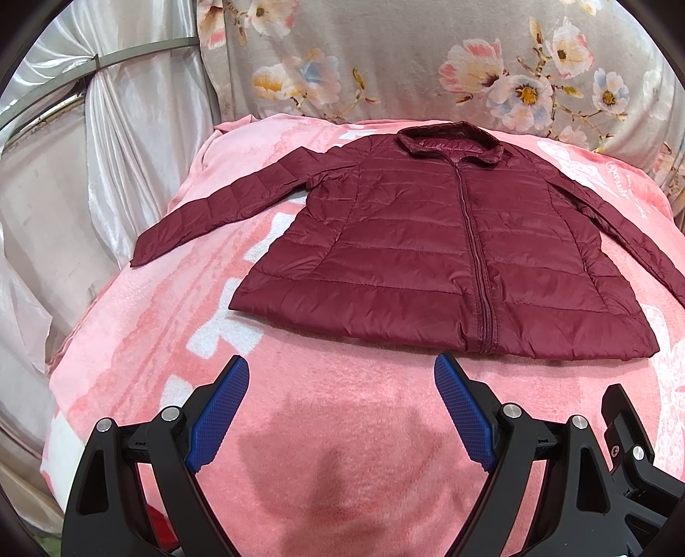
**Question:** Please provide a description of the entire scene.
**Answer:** A maroon quilted jacket with a front zip lies spread out, sleeves extended, on a pink blanket with white patterns. Behind it hangs a grey fabric printed with flowers, and pale, shiny fabric hangs to the left. Black gripper jaws with blue pads are visible in the foreground.

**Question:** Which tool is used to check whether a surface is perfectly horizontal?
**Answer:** A spirit level

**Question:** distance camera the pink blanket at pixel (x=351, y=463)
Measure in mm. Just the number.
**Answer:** 169

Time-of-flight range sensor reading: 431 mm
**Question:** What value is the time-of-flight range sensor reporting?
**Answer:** 431 mm

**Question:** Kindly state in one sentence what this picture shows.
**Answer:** The picture shows a dark red padded jacket laid out on a pink patterned blanket, with black and blue gripper fingers in front of it.

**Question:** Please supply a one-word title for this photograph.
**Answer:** Jacket

